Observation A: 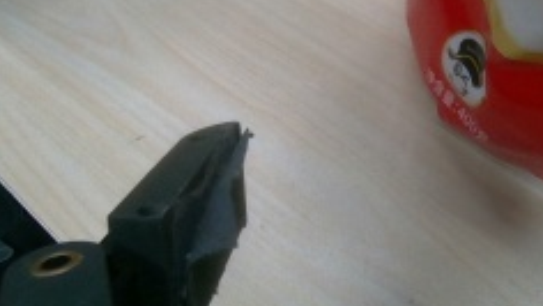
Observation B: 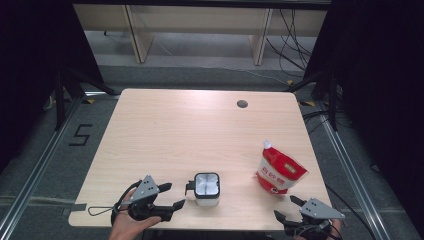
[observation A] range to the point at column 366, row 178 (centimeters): 16.4
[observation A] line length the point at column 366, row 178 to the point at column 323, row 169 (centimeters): 1.5
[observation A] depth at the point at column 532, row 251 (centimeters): 14.4
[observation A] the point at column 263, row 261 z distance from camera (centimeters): 15.4
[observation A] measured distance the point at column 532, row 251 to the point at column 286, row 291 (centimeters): 7.5
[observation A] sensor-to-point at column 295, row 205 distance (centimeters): 16.2
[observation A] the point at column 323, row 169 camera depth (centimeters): 16.8
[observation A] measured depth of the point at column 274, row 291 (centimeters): 14.8
